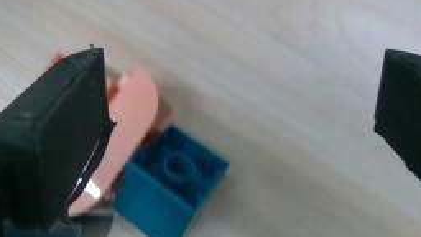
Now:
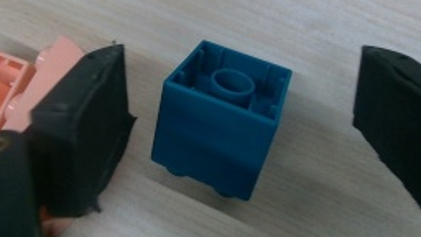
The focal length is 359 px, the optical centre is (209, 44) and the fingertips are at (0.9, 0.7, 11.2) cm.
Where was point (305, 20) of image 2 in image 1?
[314, 75]
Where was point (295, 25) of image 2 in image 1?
[306, 77]
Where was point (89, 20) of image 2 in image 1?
[151, 50]
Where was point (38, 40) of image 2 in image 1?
[114, 61]
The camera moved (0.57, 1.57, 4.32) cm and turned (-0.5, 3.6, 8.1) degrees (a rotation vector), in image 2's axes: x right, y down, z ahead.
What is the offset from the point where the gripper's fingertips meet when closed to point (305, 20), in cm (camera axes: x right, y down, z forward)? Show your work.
In image 1: (314, 75)
Lens distortion: small
With the camera's turn undone = (314, 75) rotated by (0.5, -3.6, -8.1) degrees = (293, 58)
Disparity in y = 58 - 20 = 38 px
Pixels from centre = 58 - 44 = 14 px
Depth = (focal length · move down - pixels from centre · move ahead) / disparity = (359 · 1.57 - 14 · 4.32) / 38 = (563.63 - 60.48) / 38 = 503.15 / 38 = 13.2 cm
Right of the camera = (x - centre x) · depth / focal length = (305 - 209) · 13.2 / 359 = 3.5 cm
Down from the camera = (y - centre y) · depth / focal length = (20 - 44) · 13.2 / 359 = -0.9 cm
From the fingertips = (right, down, depth) - fingertips = (3.5, -0.9, 13.2) - (0.9, 0.7, 11.2) = (2.6, -1.6, 2.0) cm
Between the fingers? no
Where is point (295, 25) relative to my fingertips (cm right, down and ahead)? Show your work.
In image 1: (306, 77)
Lens distortion: small
With the camera's turn undone = (306, 77) rotated by (0.5, -3.6, -8.1) degrees = (286, 61)
Disparity in y = 61 - 25 = 36 px
Pixels from centre = 61 - 44 = 17 px
Depth = (focal length · move down - pixels from centre · move ahead) / disparity = (359 · 1.57 - 17 · 4.32) / 36 = (563.63 - 73.44) / 36 = 490.19 / 36 = 13.6 cm
Right of the camera = (x - centre x) · depth / focal length = (295 - 209) · 13.6 / 359 = 3.3 cm
Down from the camera = (y - centre y) · depth / focal length = (25 - 44) · 13.6 / 359 = -0.7 cm
From the fingertips = (right, down, depth) - fingertips = (3.3, -0.7, 13.6) - (0.9, 0.7, 11.2) = (2.4, -1.4, 2.4) cm
Between the fingers? no
